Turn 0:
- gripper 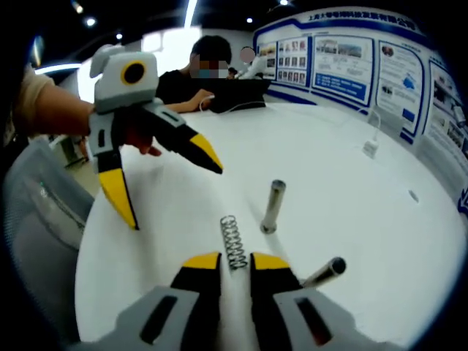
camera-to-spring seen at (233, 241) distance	0.136 meters.
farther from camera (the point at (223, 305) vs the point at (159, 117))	The point at (159, 117).
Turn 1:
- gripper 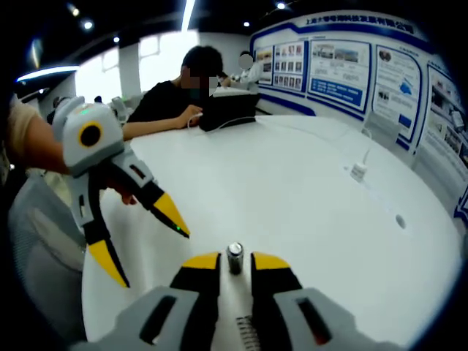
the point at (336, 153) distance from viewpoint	0.398 meters.
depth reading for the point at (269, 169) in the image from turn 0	0.228 meters.
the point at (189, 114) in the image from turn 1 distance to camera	0.514 meters.
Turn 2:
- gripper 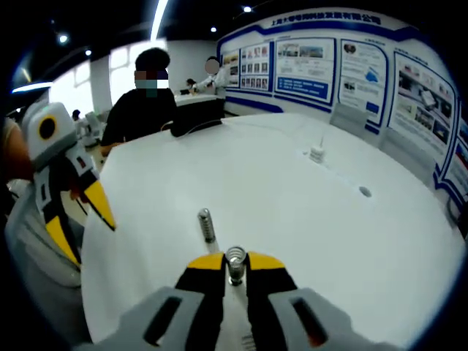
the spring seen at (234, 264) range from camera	0.112 meters.
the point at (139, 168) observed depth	0.357 meters.
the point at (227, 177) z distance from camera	0.321 meters.
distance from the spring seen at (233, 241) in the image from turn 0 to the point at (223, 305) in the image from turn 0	0.062 meters.
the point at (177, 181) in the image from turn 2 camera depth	0.313 meters.
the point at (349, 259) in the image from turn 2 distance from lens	0.159 meters.
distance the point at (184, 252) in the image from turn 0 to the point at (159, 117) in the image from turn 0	0.140 meters.
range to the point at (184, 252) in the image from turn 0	0.126 meters.
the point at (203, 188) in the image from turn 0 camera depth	0.196 meters.
